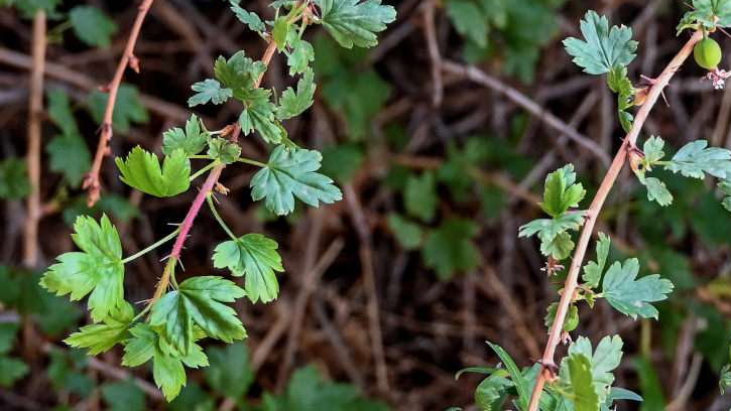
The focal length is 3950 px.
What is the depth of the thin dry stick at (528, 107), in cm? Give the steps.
Edges: (442, 60), (609, 156)
Actual span ≈ 7.4 cm
Apparent span = sqrt((609 - 442)^2 + (156 - 60)^2) = 193 px
Distance from the camera = focal length * actual span / apparent span = 3950 * 7.4 / 193 = 151.5 cm
